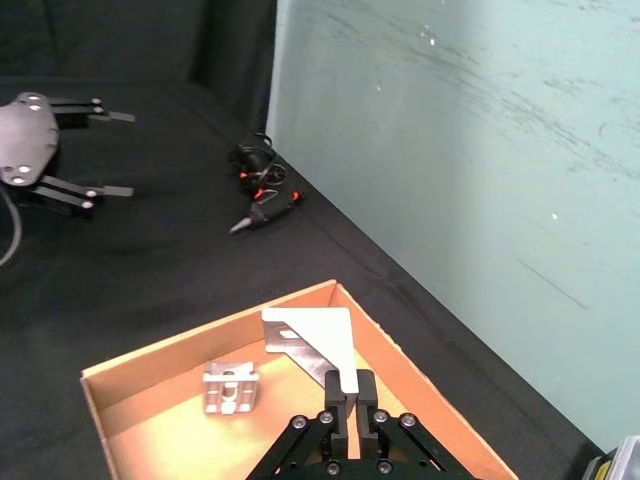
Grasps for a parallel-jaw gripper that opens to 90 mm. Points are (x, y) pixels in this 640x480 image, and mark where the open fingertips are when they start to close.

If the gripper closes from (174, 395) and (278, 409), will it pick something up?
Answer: Yes

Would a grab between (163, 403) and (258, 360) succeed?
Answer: No

